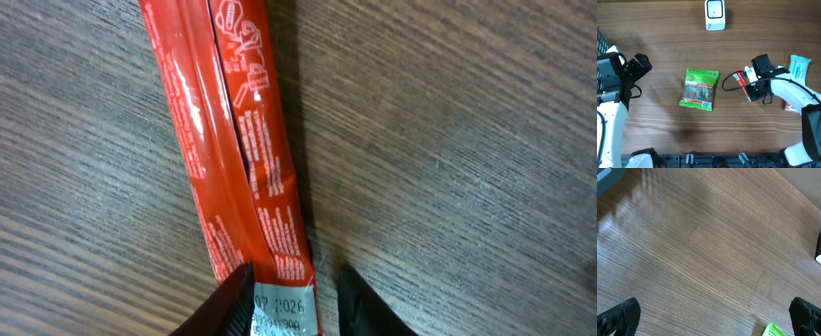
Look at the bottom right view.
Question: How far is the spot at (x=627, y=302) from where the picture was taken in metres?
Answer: 0.087 m

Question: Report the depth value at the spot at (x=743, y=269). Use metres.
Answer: 0.296 m

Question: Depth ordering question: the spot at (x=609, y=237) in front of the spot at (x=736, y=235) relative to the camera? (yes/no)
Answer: yes

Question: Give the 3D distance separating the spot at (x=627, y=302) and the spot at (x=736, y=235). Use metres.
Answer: 0.253 m

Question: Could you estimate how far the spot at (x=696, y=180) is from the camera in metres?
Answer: 0.309 m

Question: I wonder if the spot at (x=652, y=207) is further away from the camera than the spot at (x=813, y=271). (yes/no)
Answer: no

